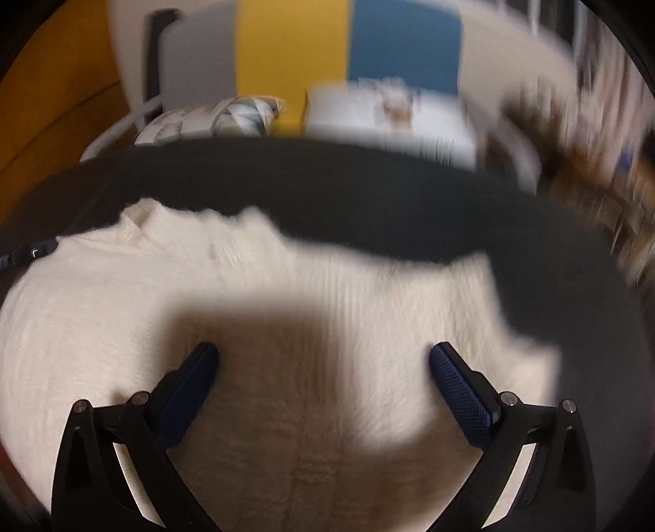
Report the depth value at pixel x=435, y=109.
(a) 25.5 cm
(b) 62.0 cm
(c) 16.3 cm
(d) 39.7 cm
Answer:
(b) 62.0 cm
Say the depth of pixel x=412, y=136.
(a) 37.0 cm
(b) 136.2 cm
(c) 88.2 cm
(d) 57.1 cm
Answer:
(d) 57.1 cm
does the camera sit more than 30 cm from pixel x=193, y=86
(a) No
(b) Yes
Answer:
(b) Yes
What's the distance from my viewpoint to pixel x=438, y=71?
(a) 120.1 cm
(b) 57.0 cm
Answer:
(b) 57.0 cm
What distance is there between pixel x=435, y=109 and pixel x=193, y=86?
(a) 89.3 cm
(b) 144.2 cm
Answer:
(a) 89.3 cm
